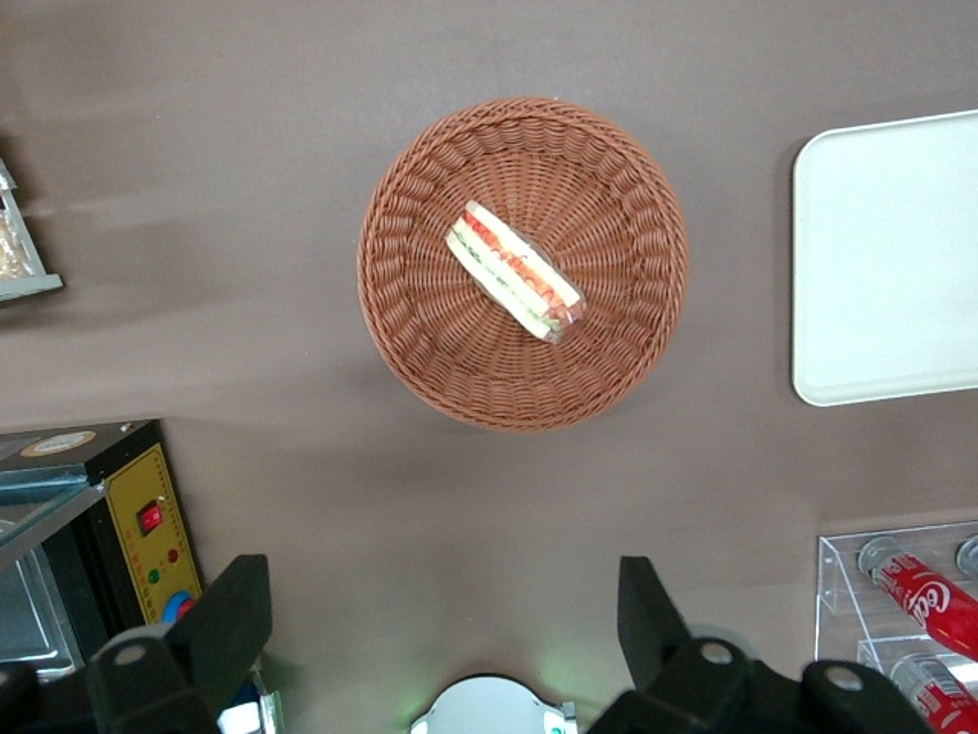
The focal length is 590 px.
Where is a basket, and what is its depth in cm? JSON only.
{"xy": [544, 164], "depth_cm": 53.7}
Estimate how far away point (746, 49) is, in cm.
52.3
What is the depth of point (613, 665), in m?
0.698
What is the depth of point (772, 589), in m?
0.668
